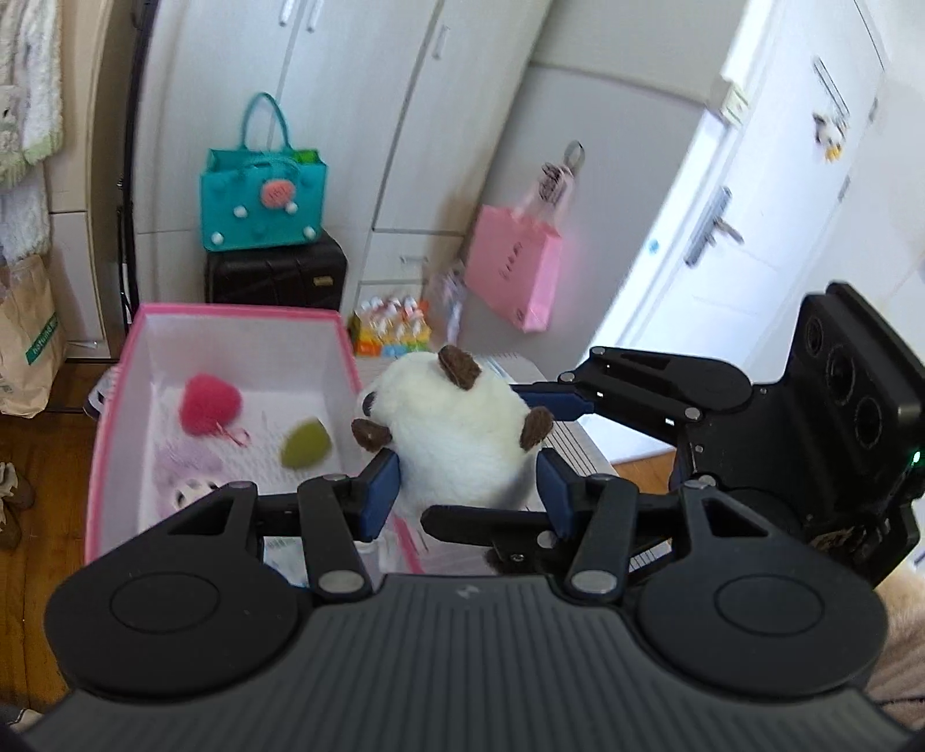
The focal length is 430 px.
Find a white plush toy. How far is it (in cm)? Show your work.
Pixel: (457, 431)
Edges: (404, 501), (498, 375)
Apparent size = √((498 − 404)² + (501 − 375)²) = 157 px
True size ≈ 5.9 cm
Distance = focal length × true size ÷ apparent size = 430 × 5.9 ÷ 157 = 16.2 cm
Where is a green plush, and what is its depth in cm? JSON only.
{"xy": [306, 445], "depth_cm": 37.0}
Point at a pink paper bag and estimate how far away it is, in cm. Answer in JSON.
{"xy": [514, 266], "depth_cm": 113.8}
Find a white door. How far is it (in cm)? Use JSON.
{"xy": [734, 220], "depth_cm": 92.5}
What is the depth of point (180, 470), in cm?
32.0
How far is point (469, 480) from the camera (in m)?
0.144
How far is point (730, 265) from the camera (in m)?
1.035
